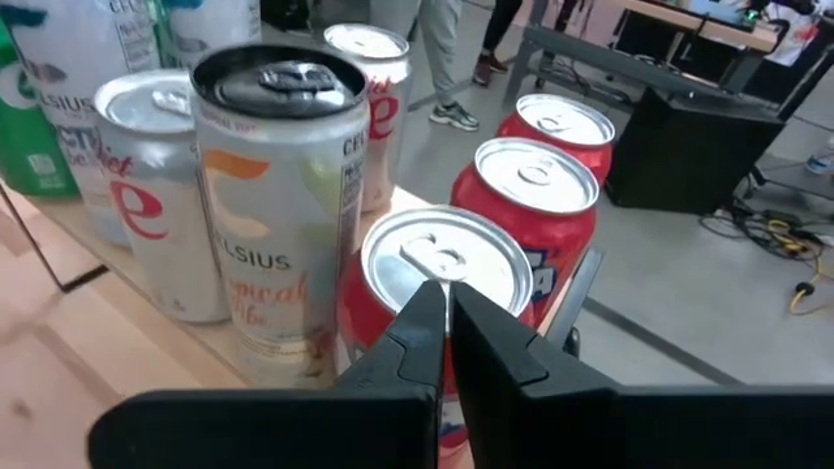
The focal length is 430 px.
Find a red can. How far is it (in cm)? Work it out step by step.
Location: (525, 184)
Edge pixels: (489, 141), (575, 267)
Size in pixels = √((575 - 489)² + (267 - 141)²) = 153 px
True size ≈ 6.7 cm
Distance = focal length · true size / size in pixels = 430 · 6.7 / 153 = 18.8 cm
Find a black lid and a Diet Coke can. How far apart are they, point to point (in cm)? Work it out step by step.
Black lid: at (270, 82), depth ≈ 13.2 cm
Diet Coke can: at (369, 44), depth ≈ 26.4 cm
Offset across the image ≈ 7.2 cm
Depth offset = 26.4 - 13.2 = 13.2 cm
Distance = √(offset across the image² + depth offset²) = √(7.2² + 13.2²) = 15.0 cm
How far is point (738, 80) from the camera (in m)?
2.103
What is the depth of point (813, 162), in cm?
259.0
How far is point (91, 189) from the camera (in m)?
0.235
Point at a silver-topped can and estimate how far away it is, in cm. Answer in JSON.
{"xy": [149, 163], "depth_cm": 16.3}
